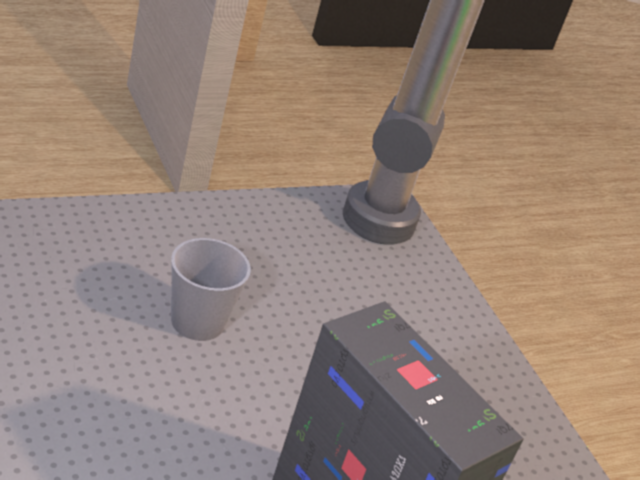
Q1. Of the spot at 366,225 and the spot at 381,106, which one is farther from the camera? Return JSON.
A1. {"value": "spot at 381,106"}

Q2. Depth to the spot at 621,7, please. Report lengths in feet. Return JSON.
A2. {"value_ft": 14.1}

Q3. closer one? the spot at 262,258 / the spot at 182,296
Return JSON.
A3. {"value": "spot at 182,296"}

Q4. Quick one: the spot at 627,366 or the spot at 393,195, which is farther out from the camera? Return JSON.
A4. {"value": "spot at 627,366"}

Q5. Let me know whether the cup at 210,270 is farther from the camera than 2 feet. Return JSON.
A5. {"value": true}

